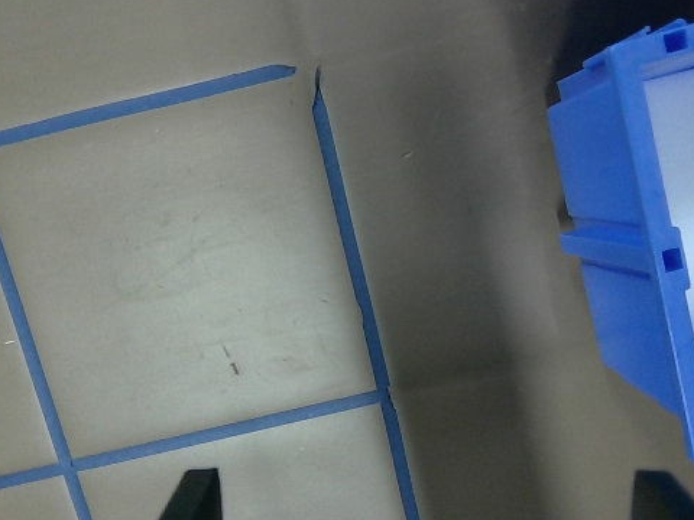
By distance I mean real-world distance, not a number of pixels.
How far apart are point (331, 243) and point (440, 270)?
0.259 feet

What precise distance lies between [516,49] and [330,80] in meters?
0.13

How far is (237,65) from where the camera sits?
45.1cm

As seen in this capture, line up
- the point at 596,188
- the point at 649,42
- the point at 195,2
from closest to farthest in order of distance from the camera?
1. the point at 649,42
2. the point at 596,188
3. the point at 195,2

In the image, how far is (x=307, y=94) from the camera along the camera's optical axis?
1.488 feet

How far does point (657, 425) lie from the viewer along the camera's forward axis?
487 mm

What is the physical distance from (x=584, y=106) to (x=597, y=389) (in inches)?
8.53

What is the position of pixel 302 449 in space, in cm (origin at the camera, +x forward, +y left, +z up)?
(49.3, 3.3, -14.0)

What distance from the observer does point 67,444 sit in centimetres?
49.3

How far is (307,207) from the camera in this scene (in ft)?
1.53

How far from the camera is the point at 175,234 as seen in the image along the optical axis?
46.9cm

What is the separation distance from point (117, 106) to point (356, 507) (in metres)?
0.34

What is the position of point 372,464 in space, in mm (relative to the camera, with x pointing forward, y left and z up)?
(494, -19, -152)

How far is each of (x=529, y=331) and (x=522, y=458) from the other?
0.10 meters

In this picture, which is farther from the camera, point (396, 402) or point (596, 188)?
point (396, 402)

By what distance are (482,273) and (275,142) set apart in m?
0.17

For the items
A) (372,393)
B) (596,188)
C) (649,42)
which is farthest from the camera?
(372,393)

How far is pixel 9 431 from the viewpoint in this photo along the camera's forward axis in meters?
0.49

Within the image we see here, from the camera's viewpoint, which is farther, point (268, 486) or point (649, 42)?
point (268, 486)

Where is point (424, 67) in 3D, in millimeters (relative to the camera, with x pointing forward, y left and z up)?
(450, -52, 130)

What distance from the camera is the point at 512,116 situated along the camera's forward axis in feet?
1.49

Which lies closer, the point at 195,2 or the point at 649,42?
the point at 649,42

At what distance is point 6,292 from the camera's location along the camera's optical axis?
476 mm
